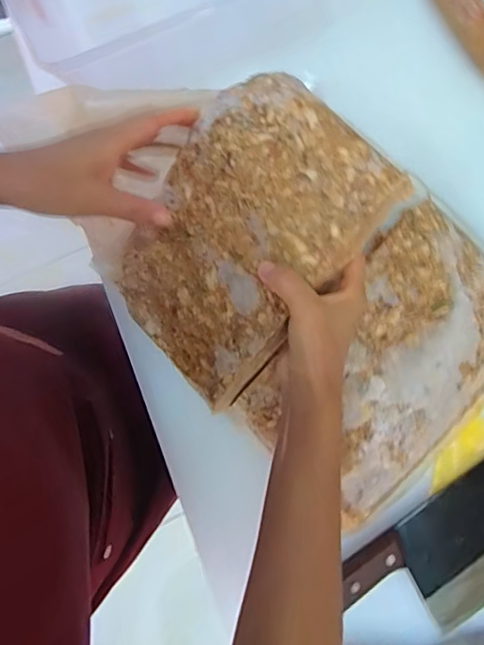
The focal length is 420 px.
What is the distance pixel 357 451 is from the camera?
1.367ft

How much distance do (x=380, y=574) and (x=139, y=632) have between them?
0.873 meters

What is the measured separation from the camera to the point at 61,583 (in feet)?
0.826

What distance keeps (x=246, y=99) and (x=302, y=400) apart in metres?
0.225

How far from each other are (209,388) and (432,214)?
0.872ft

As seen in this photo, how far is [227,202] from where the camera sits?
12.96 inches

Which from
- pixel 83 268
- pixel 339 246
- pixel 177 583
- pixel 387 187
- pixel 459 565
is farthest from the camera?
pixel 177 583

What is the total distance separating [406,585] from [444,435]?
150mm

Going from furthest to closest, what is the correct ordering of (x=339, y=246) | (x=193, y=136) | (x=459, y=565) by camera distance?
(x=459, y=565) > (x=193, y=136) > (x=339, y=246)

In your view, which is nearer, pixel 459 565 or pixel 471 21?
pixel 471 21

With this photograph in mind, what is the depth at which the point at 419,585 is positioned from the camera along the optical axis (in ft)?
1.553

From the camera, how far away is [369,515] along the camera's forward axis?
0.436 metres

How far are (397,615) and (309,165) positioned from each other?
433 millimetres

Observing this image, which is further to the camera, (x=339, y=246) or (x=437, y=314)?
(x=437, y=314)

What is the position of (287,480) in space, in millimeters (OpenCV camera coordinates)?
(37, 98, 334)

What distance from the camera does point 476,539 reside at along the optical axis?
1.509 ft

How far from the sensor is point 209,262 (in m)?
0.358

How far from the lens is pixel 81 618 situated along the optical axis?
0.261 m

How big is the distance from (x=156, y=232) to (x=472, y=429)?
379 mm

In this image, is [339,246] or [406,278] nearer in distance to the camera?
[339,246]

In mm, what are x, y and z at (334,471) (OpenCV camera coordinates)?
(68, 90, 317)

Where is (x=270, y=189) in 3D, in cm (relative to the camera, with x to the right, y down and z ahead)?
(2.2, -10.4, 30.5)

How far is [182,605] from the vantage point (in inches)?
46.29
